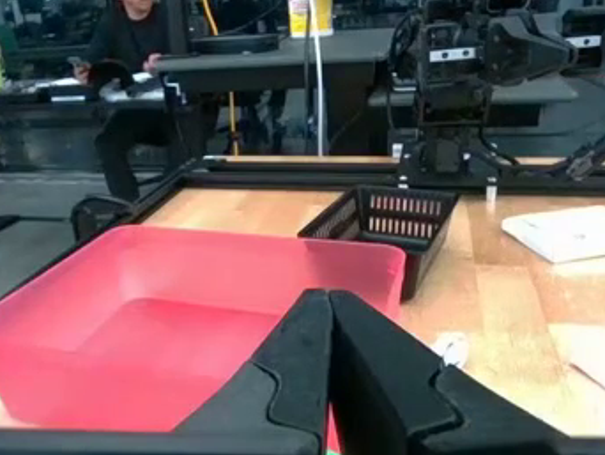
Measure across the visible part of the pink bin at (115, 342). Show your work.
Actual span: about 24.5 cm
Edge pixels: (2, 398), (319, 241)
Span in the image = sqrt((319 - 2)^2 + (398 - 241)^2) = 354 px
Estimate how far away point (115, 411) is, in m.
0.33
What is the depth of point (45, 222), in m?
3.31
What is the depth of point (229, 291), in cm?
48.5
